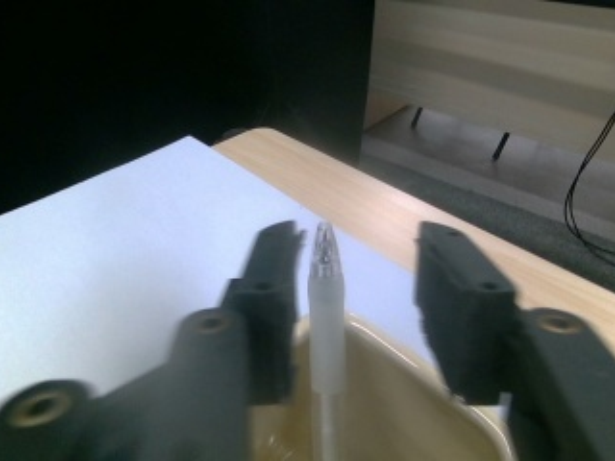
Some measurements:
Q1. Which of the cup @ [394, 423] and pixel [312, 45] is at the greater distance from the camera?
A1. Pixel [312, 45]

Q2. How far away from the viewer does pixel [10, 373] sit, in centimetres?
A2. 25.8 centimetres

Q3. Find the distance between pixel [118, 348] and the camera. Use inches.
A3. 10.5 inches

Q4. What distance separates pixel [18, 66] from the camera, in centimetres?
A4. 71.8 centimetres

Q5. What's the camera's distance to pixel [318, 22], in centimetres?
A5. 106.6 centimetres

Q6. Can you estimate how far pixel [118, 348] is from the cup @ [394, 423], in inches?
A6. 7.6 inches

